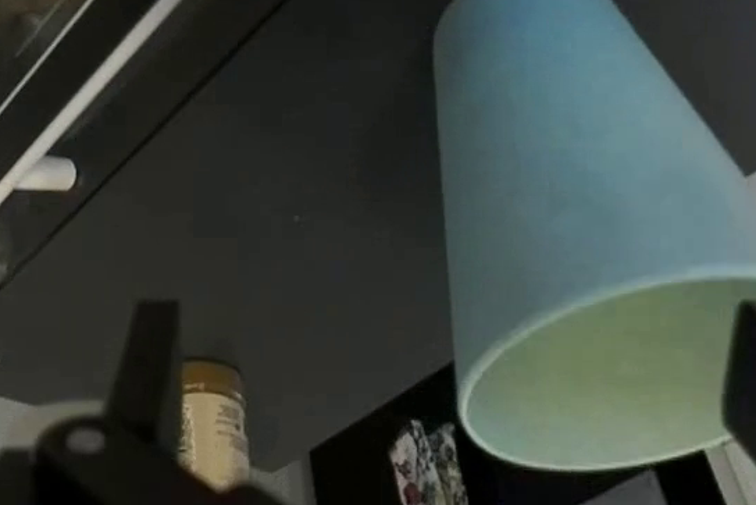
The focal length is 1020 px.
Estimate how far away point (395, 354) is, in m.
0.470
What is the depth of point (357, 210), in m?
0.384
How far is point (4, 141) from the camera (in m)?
0.339
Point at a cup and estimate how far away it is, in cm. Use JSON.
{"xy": [594, 191], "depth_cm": 23.2}
